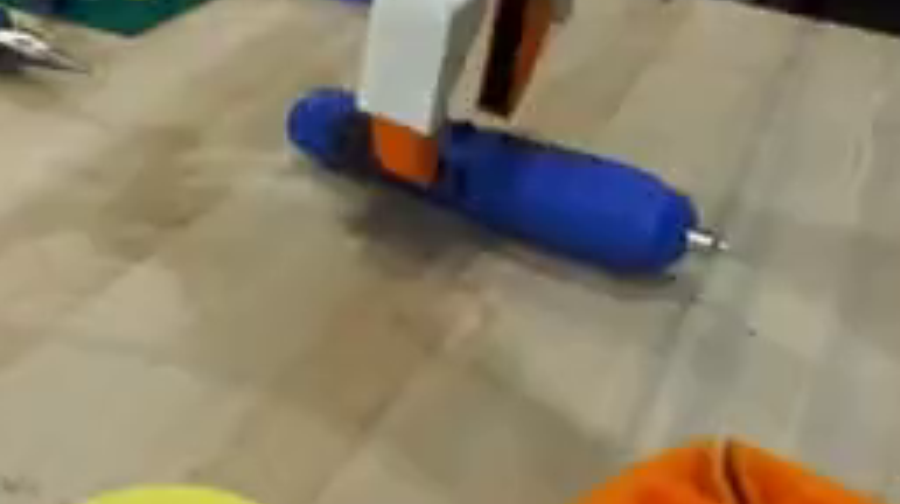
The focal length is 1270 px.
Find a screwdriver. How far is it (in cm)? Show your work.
Position in the image: (583, 208)
Endpoints: (289, 116), (720, 249)
Apparent span = sqrt((720 - 289)**2 + (249 - 116)**2) = 451 px
Real span ~ 21.9 cm
Distance = focal length * real span / apparent span = 1270 * 21.9 / 451 = 61.7 cm
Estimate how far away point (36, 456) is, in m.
0.44
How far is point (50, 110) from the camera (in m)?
0.67
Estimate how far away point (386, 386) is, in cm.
49.5
